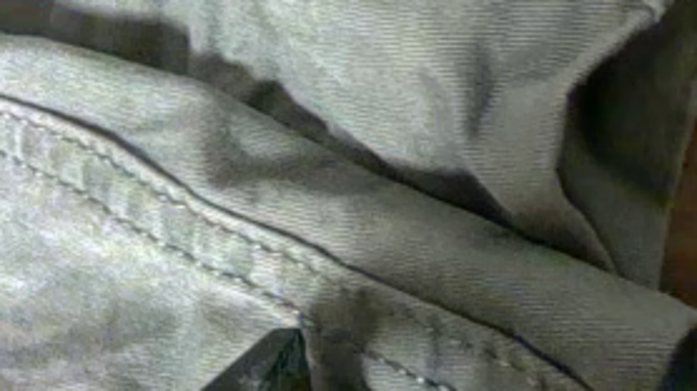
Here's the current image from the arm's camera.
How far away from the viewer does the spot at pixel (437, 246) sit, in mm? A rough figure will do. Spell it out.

Ninety-six millimetres

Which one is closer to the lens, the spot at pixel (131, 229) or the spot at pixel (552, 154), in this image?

The spot at pixel (552, 154)

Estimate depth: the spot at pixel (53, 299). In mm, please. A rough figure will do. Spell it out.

One hundred twenty-four millimetres

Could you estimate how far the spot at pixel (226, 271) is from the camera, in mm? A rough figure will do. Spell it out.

One hundred nine millimetres

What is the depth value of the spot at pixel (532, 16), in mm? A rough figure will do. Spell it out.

Ninety millimetres

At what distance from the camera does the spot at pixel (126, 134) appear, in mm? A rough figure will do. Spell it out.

One hundred eighteen millimetres

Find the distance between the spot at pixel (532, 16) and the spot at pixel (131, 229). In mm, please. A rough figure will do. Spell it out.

Sixty-one millimetres

